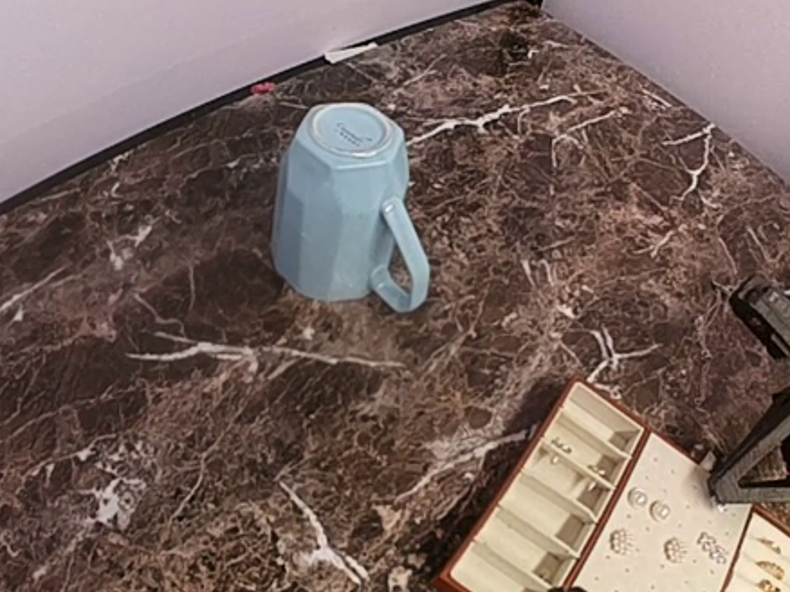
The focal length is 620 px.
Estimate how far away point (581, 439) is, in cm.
34.7
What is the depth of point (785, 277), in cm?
48.9
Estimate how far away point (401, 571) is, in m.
0.307
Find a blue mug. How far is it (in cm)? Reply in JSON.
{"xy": [341, 217], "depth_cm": 34.5}
